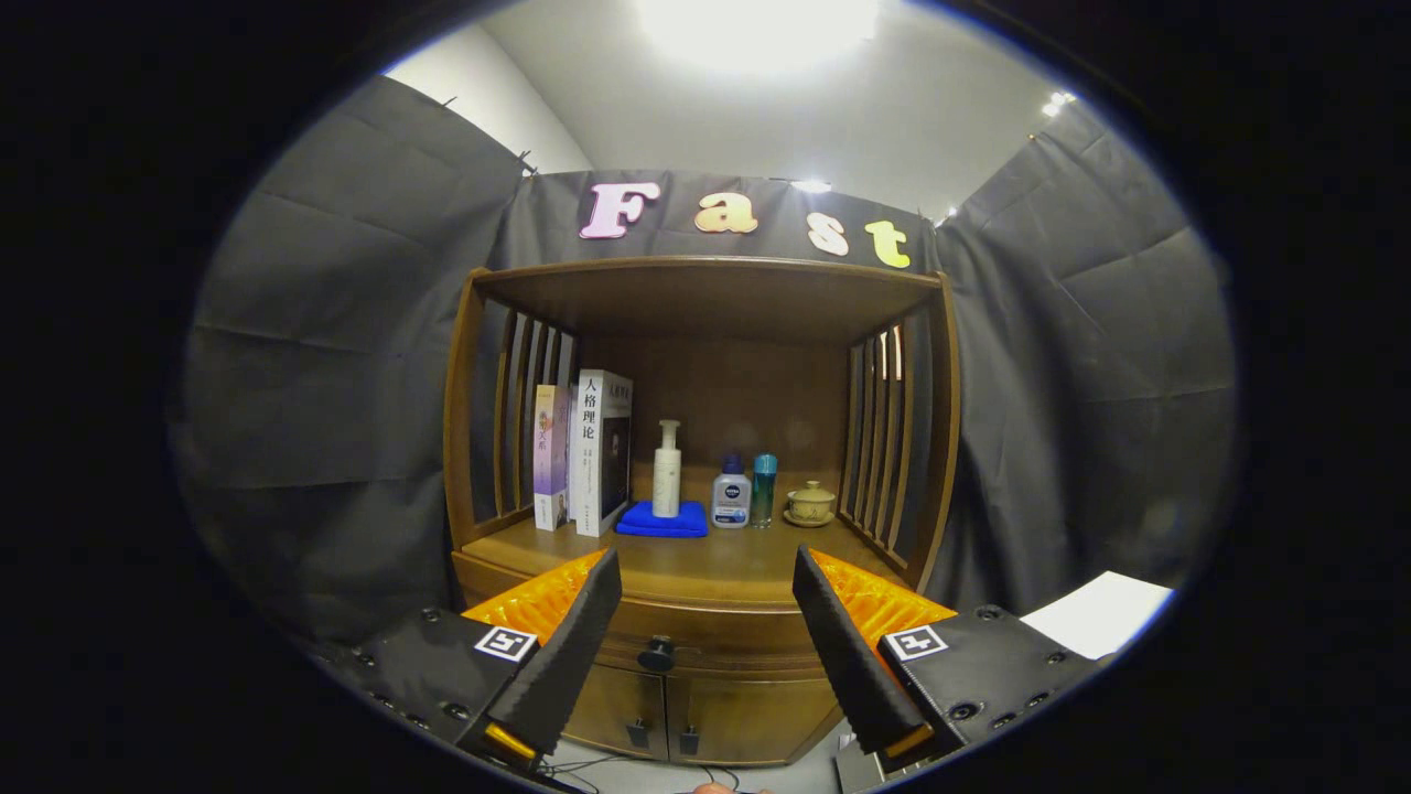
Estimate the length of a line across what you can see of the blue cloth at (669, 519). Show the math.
Physical size: about 12.9 cm
Endpoints: (621, 518), (706, 520)
Size in pixels = sqrt((706 - 621)^2 + (520 - 518)^2) = 85 px
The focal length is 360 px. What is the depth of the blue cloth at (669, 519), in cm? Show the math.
Depth = focal length * physical size / size in pixels = 360 * 12.9 / 85 = 54.6 cm
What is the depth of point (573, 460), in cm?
47.9
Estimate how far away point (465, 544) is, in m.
0.352
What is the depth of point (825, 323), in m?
0.506
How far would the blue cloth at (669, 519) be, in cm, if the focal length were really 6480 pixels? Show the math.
Depth = focal length * physical size / size in pixels = 6480 * 12.9 / 85 = 983.4 cm
